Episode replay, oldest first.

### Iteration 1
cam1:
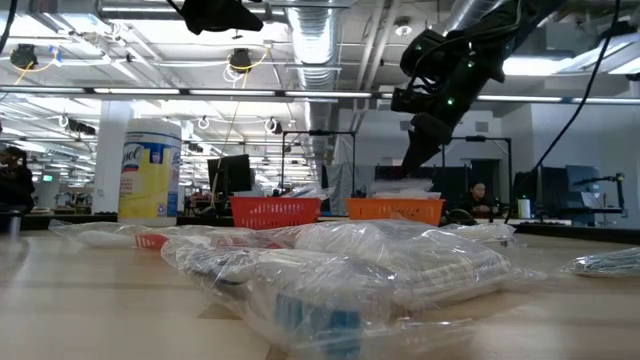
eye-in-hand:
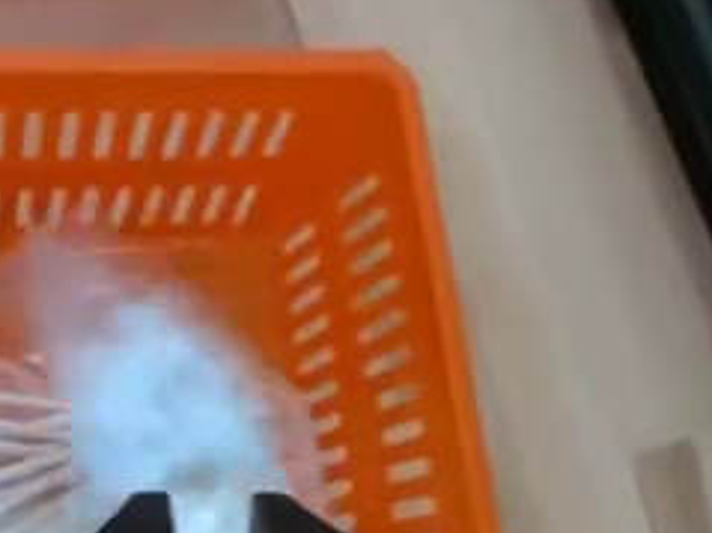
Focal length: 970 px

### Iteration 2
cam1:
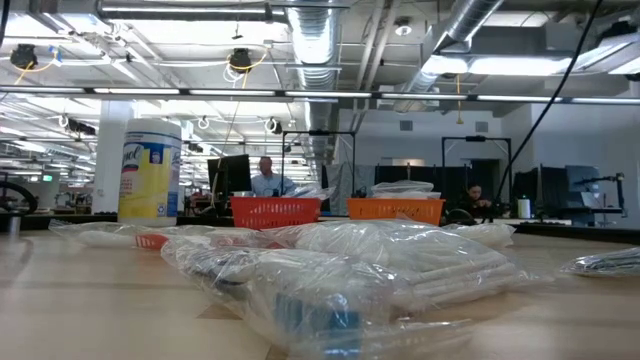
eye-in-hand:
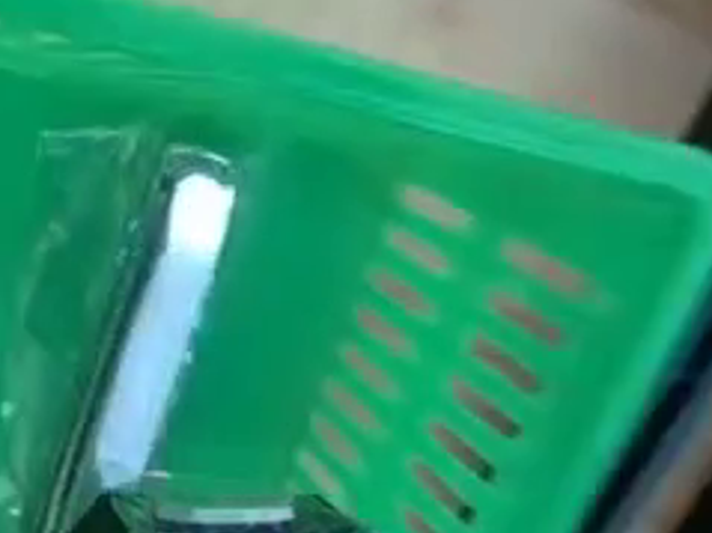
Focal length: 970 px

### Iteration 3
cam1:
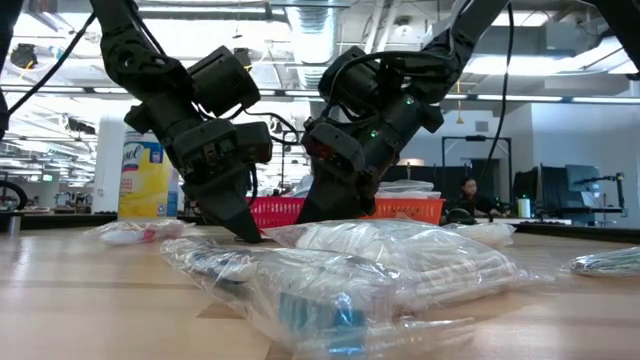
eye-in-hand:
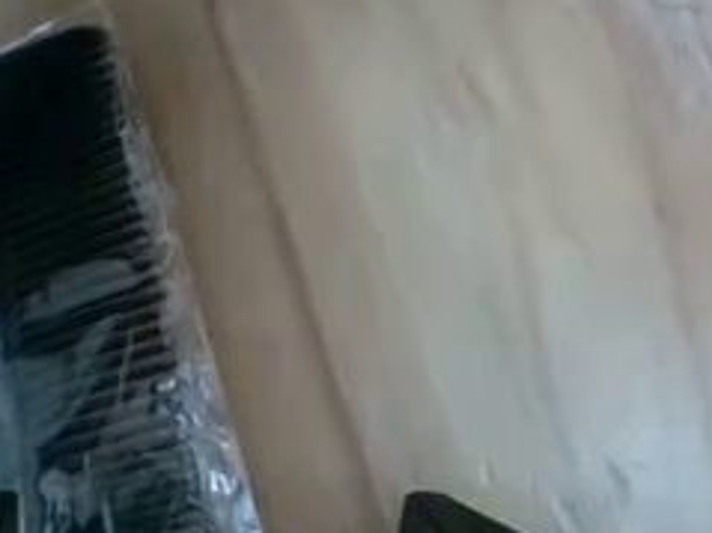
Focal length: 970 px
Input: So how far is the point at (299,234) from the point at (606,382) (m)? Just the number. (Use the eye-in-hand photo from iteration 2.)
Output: 0.05
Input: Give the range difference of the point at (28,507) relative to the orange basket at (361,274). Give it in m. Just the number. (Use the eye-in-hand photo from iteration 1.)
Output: -0.06
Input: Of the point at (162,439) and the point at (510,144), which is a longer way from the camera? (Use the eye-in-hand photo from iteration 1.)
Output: point at (510,144)
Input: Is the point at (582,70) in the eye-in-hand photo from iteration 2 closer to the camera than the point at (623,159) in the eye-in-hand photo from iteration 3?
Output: no
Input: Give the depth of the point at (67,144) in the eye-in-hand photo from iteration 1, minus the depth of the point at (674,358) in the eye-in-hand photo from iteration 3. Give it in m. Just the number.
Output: 0.07
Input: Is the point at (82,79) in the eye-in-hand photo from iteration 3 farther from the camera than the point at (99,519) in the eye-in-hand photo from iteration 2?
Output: yes
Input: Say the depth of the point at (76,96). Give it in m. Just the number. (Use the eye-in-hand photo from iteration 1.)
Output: 0.18
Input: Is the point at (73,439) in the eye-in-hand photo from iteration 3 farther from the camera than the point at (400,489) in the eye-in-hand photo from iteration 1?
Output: no
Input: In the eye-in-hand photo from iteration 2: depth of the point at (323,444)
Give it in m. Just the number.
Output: 0.17
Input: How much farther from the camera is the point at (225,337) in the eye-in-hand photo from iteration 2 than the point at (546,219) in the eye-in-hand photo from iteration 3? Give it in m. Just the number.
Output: 0.03
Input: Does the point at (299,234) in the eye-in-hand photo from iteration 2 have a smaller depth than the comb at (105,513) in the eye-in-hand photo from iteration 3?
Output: no
